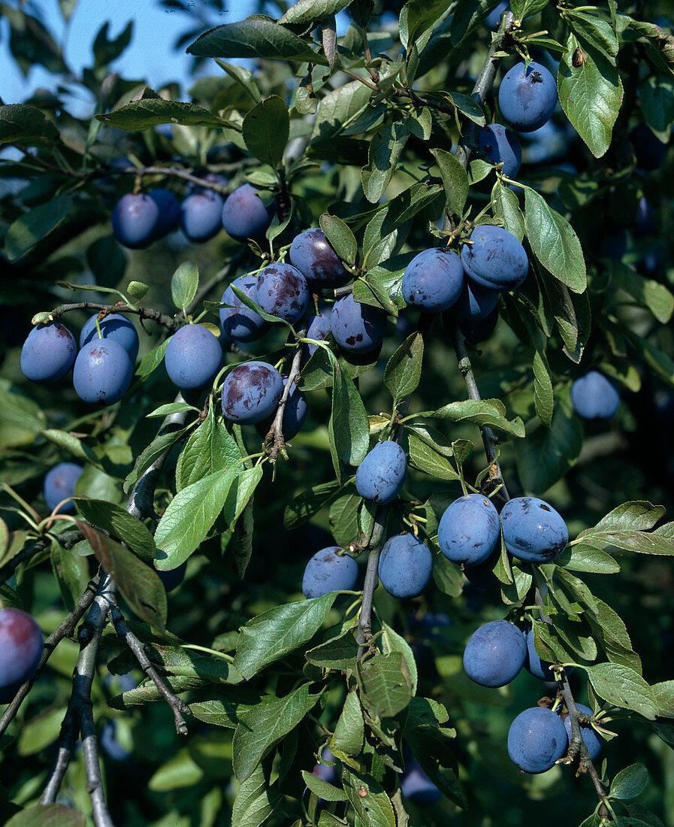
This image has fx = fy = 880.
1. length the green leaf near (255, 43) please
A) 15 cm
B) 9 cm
B) 9 cm
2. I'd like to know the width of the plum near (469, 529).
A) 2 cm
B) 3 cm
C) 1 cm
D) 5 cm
B) 3 cm
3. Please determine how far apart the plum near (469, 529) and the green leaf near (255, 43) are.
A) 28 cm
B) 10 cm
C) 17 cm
A) 28 cm
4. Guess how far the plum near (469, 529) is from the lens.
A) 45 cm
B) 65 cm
A) 45 cm
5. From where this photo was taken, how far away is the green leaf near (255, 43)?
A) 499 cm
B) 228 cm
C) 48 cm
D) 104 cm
C) 48 cm
